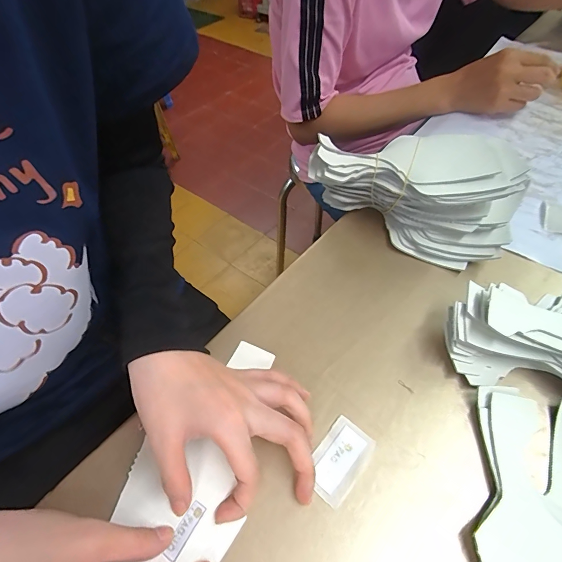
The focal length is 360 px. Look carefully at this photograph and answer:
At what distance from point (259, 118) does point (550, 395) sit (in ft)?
5.985

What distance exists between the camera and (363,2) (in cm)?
52.2

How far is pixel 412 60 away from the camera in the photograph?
68.6 centimetres

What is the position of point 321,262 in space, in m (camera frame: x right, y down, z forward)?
(0.044, -0.020, 0.385)

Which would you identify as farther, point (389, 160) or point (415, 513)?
point (389, 160)

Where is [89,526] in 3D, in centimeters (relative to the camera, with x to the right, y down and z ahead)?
(-11.0, 14.0, 20.4)

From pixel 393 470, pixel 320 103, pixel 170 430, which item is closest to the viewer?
pixel 170 430

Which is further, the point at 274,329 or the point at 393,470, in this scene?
the point at 274,329

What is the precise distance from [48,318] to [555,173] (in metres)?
0.562

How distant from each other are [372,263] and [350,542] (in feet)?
0.813

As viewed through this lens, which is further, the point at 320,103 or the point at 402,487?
the point at 320,103

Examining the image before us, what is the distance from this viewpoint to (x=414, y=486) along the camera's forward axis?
0.833ft

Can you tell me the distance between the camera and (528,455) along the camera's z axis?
0.258 meters

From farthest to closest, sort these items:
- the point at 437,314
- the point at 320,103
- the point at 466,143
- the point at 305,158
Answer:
1. the point at 305,158
2. the point at 320,103
3. the point at 466,143
4. the point at 437,314

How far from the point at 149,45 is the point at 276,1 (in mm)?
430

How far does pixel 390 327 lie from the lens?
33.3 cm

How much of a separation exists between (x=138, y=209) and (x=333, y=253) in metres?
0.201

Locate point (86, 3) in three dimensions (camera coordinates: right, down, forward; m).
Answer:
(-0.102, -0.145, 0.186)

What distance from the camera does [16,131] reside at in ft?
0.622

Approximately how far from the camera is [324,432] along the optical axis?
28.0 centimetres

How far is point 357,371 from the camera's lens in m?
0.311

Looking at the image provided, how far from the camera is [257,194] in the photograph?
4.922ft

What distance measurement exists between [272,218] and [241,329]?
3.744 feet
